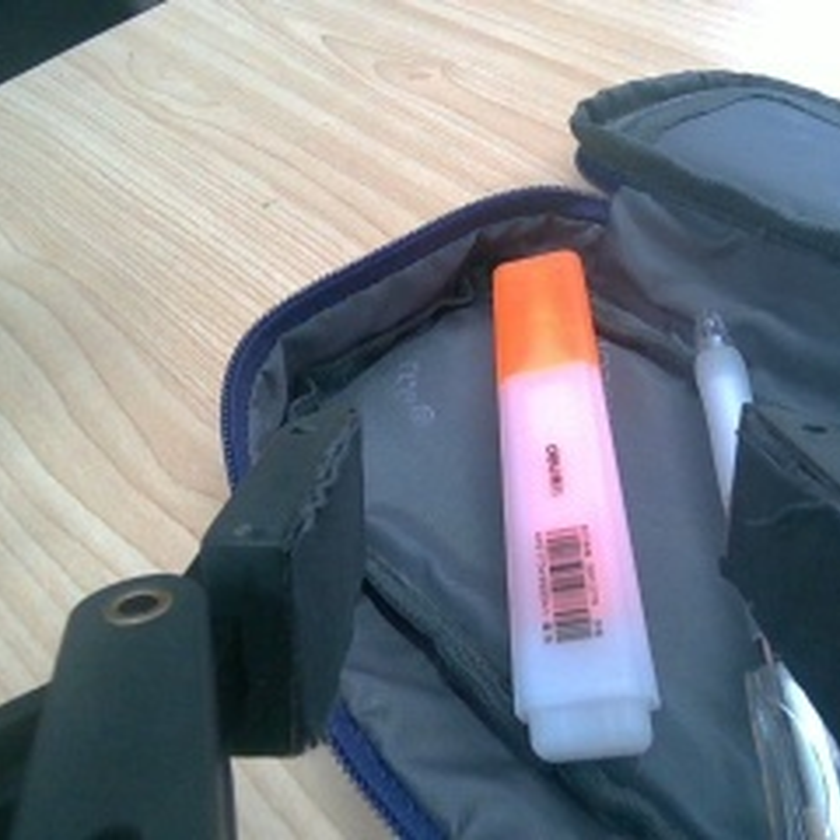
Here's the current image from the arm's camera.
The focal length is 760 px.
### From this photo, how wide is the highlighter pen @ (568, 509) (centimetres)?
2.3 cm

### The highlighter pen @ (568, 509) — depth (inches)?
5.9 in

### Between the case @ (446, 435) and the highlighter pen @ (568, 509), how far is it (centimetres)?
4.8 cm

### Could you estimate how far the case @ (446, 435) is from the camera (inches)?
7.4 in

